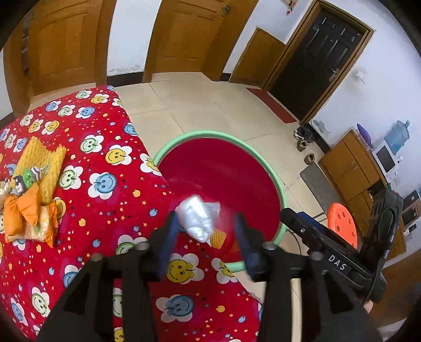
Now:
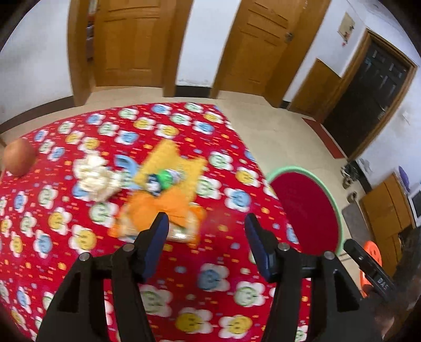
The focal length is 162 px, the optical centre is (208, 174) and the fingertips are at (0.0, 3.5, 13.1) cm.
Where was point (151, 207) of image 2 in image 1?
[14, 210]
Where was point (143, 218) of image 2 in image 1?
[6, 220]
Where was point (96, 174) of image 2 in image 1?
out of view
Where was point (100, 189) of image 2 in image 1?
out of view
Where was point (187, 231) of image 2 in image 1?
[41, 229]
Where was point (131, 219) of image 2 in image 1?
[4, 224]
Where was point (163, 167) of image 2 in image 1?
[28, 166]
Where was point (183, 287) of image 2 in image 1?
[53, 289]
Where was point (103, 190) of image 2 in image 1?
out of view
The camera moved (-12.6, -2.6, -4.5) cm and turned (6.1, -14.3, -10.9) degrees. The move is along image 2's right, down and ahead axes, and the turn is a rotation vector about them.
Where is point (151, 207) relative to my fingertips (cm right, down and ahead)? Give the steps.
Match in image 1: (14, 210)
Lens distortion: too large to triangulate
Depth by eye ≈ 14.7 cm
Right of the camera ≈ -5.5 cm
Down from the camera ≈ 3.3 cm
From the fingertips = (right, down, depth) − fingertips = (-5.5, 3.3, 14.7) − (0.0, 3.5, 13.1) = (-5.5, -0.2, 1.6) cm
Between the fingers? no
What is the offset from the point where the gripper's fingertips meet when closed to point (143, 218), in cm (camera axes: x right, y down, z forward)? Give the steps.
Match in image 1: (6, 220)
Lens distortion: too large to triangulate
Depth by eye ≈ 13.9 cm
Right of the camera ≈ -6.1 cm
Down from the camera ≈ 4.2 cm
From the fingertips = (right, down, depth) − fingertips = (-6.1, 4.2, 13.9) − (0.0, 3.5, 13.1) = (-6.1, 0.7, 0.8) cm
Between the fingers? no
